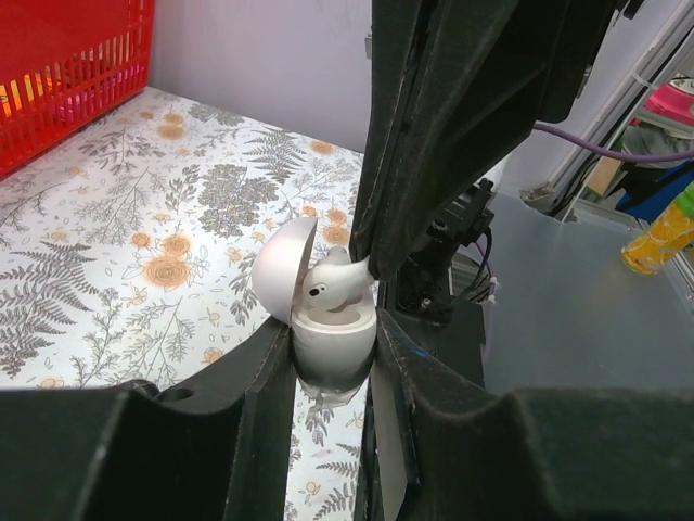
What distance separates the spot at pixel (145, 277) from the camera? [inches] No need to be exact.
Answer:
18 inches
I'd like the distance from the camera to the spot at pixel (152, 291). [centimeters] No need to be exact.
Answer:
44 centimeters
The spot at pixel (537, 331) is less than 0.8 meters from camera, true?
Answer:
yes
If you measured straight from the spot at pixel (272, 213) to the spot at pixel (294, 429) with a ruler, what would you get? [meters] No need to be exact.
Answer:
0.29 meters
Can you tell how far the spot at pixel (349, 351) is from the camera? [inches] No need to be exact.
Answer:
4 inches
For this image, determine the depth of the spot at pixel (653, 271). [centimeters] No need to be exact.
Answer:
70 centimeters
